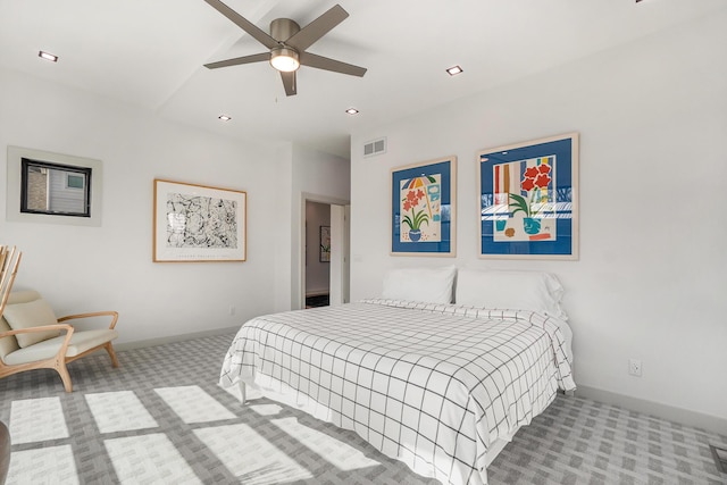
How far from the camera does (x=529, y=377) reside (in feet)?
6.24

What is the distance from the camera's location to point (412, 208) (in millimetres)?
3947

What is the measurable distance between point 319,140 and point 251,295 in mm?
2542

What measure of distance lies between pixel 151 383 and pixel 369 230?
277 centimetres

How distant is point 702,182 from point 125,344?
557 cm

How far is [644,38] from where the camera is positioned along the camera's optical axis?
258 cm

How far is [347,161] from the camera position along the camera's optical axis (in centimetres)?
599

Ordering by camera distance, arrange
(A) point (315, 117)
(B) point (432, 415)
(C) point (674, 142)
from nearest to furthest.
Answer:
(B) point (432, 415) < (C) point (674, 142) < (A) point (315, 117)

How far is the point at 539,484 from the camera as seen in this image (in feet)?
5.59

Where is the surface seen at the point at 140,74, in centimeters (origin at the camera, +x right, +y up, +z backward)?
(-214, 161, -327)

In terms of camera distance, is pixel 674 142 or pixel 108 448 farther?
pixel 674 142

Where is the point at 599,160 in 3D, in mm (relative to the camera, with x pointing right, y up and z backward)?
(1910, 663, -2758)

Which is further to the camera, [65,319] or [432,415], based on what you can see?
[65,319]

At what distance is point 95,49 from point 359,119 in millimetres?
2576

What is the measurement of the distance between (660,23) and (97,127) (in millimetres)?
5256

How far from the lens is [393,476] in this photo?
1.75m

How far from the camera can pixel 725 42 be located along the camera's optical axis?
2289 mm

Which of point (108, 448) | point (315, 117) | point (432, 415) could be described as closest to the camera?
point (432, 415)

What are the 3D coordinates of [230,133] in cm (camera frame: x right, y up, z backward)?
(-187, 153, -478)

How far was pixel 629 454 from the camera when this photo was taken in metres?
1.96

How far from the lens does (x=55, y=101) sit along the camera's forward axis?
3.49 m

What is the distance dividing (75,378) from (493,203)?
13.7ft

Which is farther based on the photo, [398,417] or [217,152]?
[217,152]
